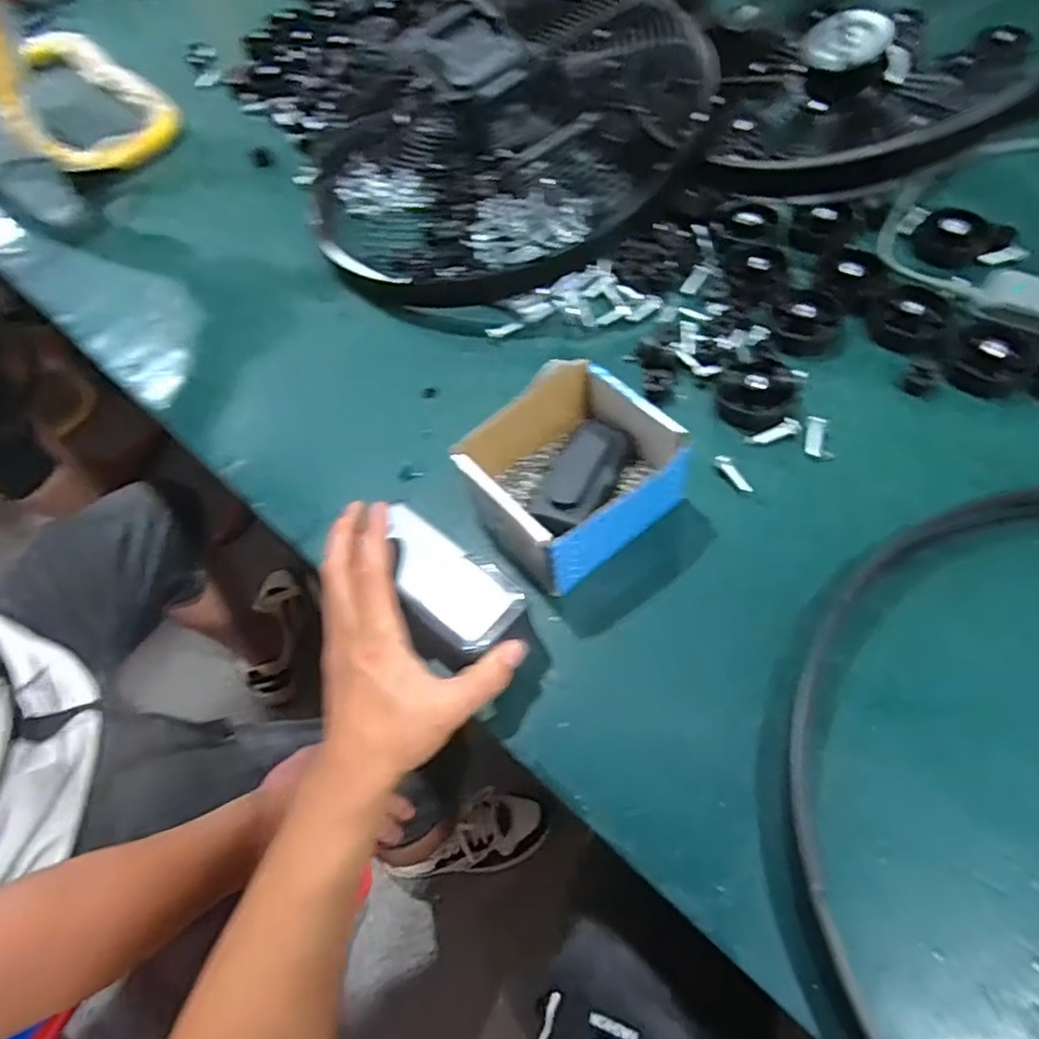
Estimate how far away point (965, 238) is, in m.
0.62
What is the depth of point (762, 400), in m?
0.53
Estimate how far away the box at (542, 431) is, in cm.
48.8
